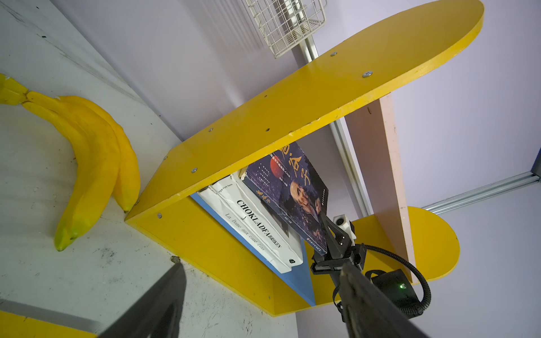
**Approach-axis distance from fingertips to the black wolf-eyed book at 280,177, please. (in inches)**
8.6 inches

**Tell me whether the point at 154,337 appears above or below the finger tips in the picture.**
Below

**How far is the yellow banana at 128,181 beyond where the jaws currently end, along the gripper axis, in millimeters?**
184 millimeters

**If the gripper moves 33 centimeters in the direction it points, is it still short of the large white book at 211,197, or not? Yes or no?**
No

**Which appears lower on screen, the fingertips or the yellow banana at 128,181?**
The fingertips

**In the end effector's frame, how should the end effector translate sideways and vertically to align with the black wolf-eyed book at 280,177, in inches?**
1.0 inches to the right, then 2.9 inches down

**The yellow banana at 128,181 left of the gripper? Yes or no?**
Yes

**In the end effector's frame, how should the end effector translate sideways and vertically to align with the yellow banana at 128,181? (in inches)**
8.1 inches to the left, then 2.3 inches down

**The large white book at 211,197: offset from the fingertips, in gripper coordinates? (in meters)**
0.079 meters to the left, then 0.074 meters down, then 0.165 meters forward

